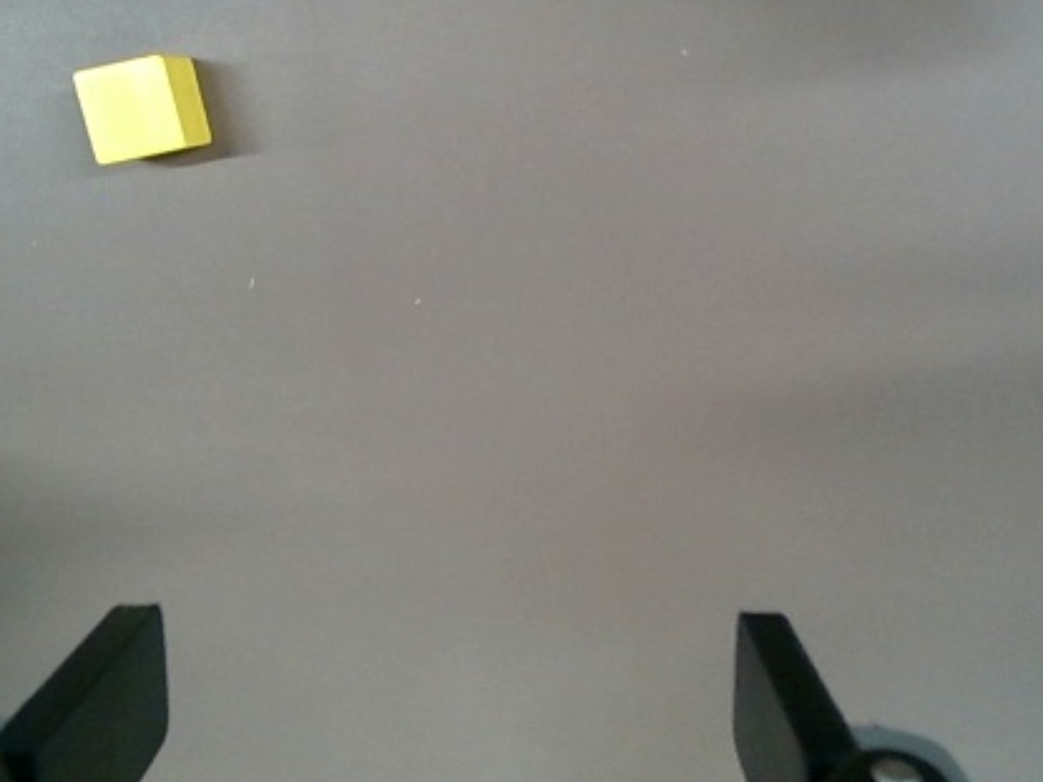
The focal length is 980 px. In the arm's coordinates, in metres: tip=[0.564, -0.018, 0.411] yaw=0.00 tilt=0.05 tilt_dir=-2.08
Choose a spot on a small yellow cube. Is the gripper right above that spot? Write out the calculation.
Small yellow cube: at (141, 104)
Going straight down, the gripper lands at: (516, 271)
Offset right in the image ~ -0.193 m
Offset up in the image ~ 0.099 m
Image right, in the arm's axes = (cos(yaw), sin(yaw)) = (cos(0.00), sin(0.00)) = (1.000, 0.000)
Image up, in the arm's axes = (-sin(yaw), cos(yaw)) = (0.000, 1.000)
Move = offset right * image right + offset up * image up = -0.193 * (1.000, 0.000) + 0.099 * (0.000, 1.000) = (-0.193, 0.099) m
Goal = tip + move = (0.564, -0.018) + (-0.193, 0.099) = (0.371, 0.081) m
Distance to move = sqrt((-0.193)**2 + 0.099**2) = 0.217 m
Lined up (within 0.02 m)? 0.217 >= 0.02, so no
